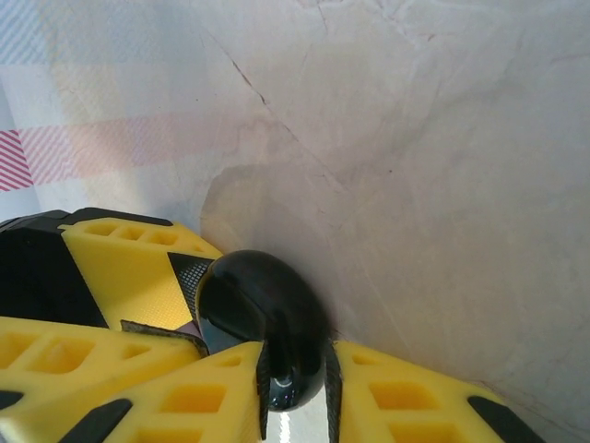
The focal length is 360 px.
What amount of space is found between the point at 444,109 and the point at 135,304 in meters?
0.12

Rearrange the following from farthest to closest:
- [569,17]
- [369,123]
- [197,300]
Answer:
1. [197,300]
2. [369,123]
3. [569,17]

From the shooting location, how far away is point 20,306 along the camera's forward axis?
0.409 feet

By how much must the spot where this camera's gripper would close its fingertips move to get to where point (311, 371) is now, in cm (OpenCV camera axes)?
(0.4, 0.4, 0.2)

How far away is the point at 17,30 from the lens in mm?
301

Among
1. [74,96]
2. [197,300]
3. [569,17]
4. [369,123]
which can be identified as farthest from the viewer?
[74,96]

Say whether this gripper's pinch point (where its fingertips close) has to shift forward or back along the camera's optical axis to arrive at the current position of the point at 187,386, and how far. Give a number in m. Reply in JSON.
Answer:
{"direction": "back", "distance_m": 0.024}

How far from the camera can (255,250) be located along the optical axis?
0.11 meters

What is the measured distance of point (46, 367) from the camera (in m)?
0.08

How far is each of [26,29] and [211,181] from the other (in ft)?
0.87

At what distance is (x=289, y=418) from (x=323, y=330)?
2.42 inches

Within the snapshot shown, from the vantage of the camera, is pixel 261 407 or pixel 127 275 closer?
pixel 261 407

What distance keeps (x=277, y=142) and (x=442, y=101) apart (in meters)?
0.05

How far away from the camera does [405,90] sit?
0.219ft

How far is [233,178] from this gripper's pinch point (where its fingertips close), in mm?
59

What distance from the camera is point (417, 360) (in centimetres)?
8.3

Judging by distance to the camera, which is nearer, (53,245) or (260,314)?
(260,314)

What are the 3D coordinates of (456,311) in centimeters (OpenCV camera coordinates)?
(3.3, 1.8, 7.2)

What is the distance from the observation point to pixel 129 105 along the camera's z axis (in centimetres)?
16.7

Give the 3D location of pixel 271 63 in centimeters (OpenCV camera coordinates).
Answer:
(-0.5, -4.0, 9.0)

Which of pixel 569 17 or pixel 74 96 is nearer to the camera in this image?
pixel 569 17

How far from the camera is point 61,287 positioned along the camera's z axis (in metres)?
0.13

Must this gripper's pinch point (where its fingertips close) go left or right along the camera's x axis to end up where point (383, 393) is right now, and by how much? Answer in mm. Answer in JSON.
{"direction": "right", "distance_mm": 16}

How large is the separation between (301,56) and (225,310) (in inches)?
2.77

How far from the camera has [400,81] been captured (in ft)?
0.22

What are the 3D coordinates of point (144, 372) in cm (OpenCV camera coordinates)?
(-3.2, 3.3, 8.0)
